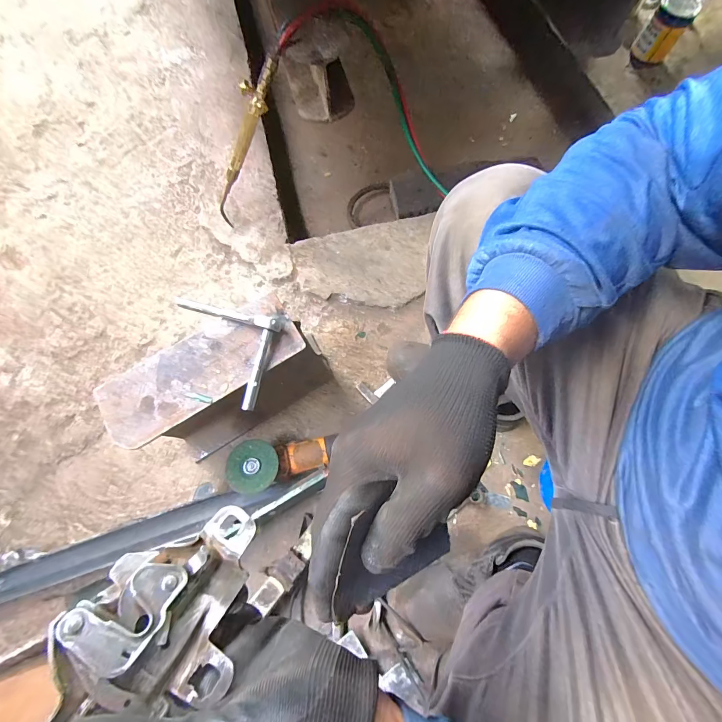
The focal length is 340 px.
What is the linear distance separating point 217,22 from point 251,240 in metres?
0.911

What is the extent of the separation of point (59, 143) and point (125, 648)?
1382 millimetres

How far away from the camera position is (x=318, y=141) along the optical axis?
3.611ft

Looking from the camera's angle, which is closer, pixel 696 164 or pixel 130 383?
pixel 696 164

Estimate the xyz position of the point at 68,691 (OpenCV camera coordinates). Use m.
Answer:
(-0.148, 0.166, 0.179)

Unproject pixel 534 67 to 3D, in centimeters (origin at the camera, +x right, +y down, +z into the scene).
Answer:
(58.5, -99.4, 113.5)

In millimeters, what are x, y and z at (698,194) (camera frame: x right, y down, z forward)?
(214, -106, 215)

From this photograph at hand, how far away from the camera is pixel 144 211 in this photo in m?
0.940

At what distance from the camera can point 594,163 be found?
238 mm

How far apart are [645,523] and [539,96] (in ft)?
4.775

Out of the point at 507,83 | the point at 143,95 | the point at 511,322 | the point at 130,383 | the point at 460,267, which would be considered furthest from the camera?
the point at 507,83

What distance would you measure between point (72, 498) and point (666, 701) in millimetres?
980

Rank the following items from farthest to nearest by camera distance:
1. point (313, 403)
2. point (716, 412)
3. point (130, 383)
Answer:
point (313, 403) → point (130, 383) → point (716, 412)

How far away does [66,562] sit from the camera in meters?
0.704

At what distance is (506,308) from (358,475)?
0.448 ft

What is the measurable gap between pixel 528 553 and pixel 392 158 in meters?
1.181

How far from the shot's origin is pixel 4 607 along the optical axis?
68.8 centimetres

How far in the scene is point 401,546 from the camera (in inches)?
7.67

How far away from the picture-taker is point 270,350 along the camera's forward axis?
22.07 inches

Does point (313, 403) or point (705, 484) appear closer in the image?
point (705, 484)

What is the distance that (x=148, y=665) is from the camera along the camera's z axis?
7.75 inches

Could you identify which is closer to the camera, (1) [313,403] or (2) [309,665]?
(2) [309,665]

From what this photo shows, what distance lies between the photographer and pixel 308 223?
1045 mm
